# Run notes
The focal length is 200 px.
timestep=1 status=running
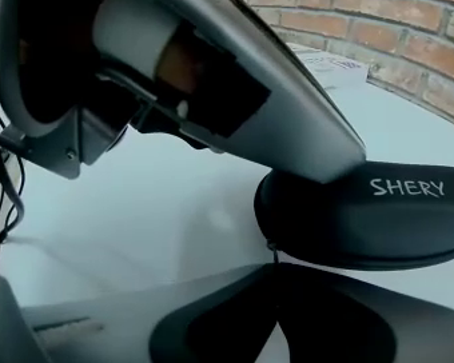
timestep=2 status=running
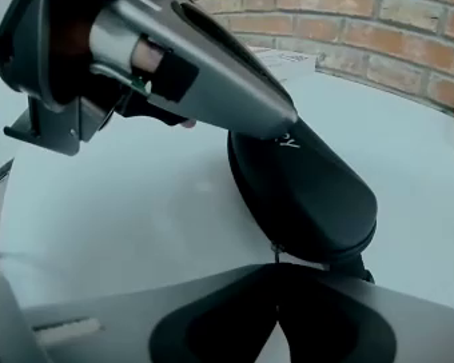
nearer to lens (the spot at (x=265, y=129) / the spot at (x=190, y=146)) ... spot at (x=265, y=129)
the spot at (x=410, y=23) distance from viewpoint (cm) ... 19
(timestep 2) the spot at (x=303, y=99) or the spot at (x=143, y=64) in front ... spot at (x=143, y=64)
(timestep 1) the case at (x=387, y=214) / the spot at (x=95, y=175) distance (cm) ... 27
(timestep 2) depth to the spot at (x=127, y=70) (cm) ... 8
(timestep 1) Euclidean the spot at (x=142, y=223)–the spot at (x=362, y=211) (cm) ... 16
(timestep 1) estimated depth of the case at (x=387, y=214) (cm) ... 9
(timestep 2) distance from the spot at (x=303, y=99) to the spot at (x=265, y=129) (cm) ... 23
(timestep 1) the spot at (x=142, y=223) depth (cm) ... 16
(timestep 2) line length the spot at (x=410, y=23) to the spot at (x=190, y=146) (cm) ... 41
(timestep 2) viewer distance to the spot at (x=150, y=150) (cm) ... 24
